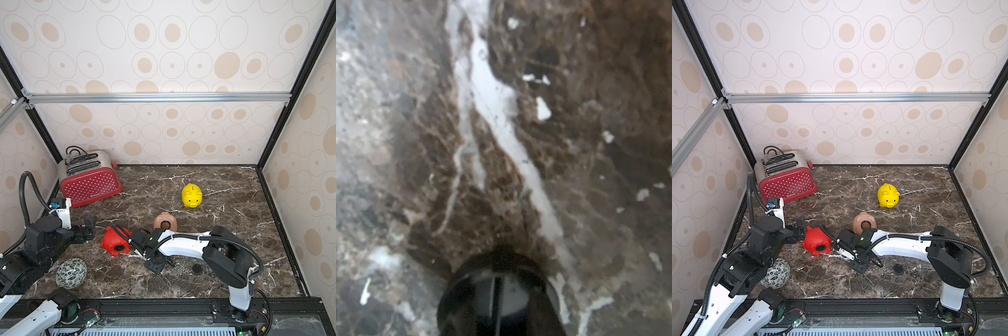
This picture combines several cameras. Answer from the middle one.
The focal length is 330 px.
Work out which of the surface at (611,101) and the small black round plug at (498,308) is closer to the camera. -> the surface at (611,101)
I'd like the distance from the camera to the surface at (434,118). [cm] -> roughly 8.0 centimetres
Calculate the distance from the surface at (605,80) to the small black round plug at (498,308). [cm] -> roughly 6.9 centimetres
